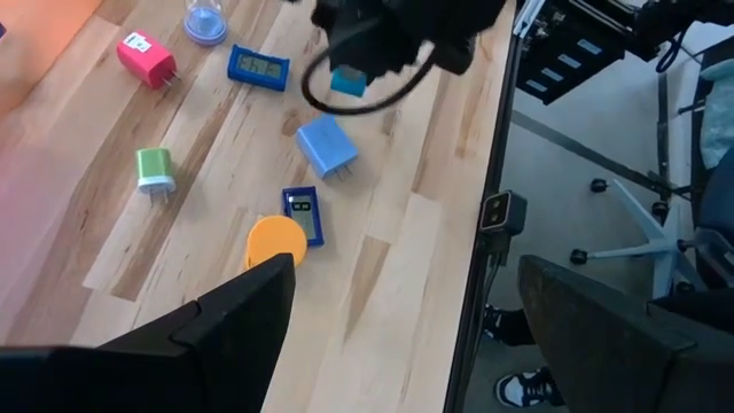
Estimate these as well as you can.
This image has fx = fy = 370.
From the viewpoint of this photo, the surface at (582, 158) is 1723 mm away.
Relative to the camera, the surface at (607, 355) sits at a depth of 70 mm.
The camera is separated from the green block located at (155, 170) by 329 mm.
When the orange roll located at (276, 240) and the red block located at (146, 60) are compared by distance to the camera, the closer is the orange roll.
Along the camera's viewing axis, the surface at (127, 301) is 321 mm out.
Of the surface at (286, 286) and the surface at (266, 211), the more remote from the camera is the surface at (266, 211).
